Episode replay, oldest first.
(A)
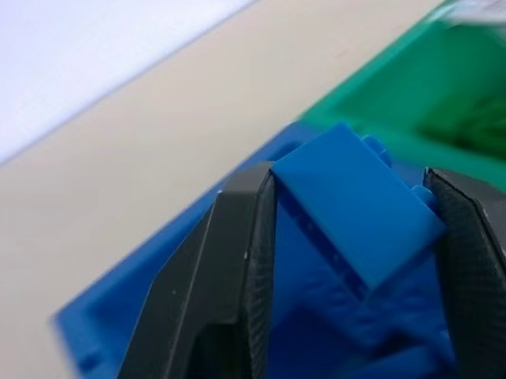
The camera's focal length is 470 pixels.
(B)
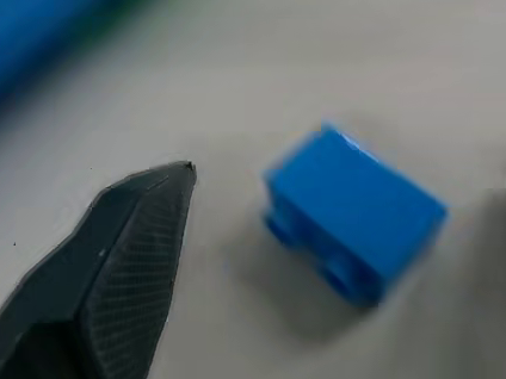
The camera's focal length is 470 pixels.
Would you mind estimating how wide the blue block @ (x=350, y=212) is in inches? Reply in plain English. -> Width-wise, the blue block @ (x=350, y=212) comes in at 1.4 inches.
